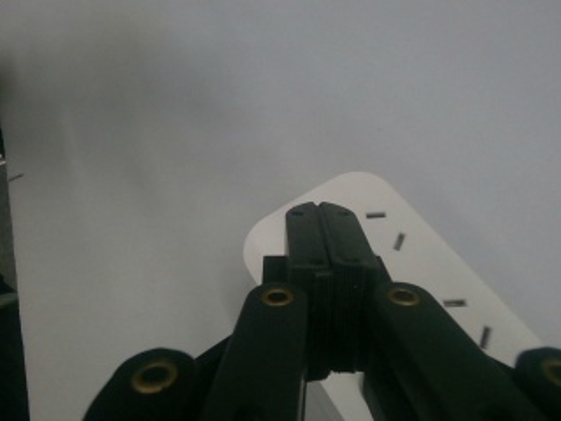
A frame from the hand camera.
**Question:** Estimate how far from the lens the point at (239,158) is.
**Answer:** 8.2 inches.

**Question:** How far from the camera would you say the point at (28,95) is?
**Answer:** 9.5 inches.

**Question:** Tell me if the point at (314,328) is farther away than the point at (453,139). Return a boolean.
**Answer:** False

